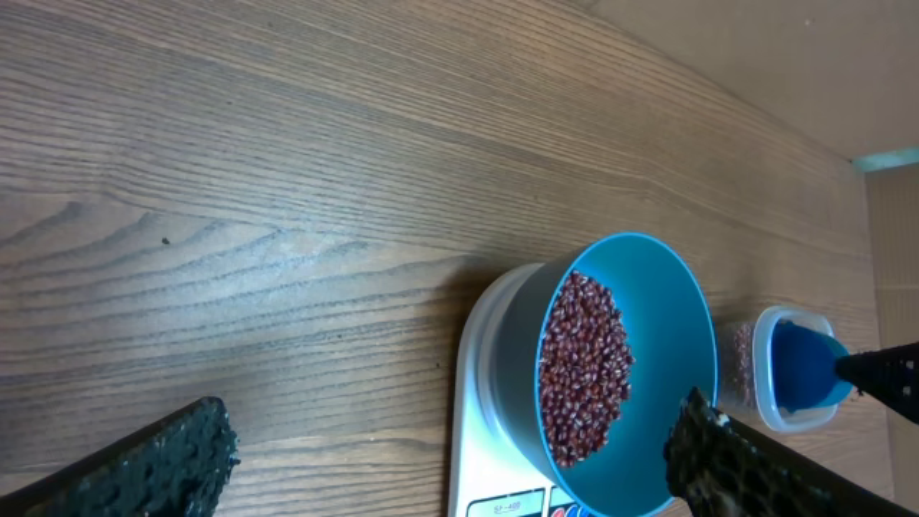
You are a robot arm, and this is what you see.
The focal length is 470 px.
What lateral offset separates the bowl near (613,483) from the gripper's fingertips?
Right 0.099m.
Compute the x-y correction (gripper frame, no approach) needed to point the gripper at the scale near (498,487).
Right 0.026m; down 0.202m.
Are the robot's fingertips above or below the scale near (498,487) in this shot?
Above.
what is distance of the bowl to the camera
Roughly 0.299m.
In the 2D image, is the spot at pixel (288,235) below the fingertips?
No.
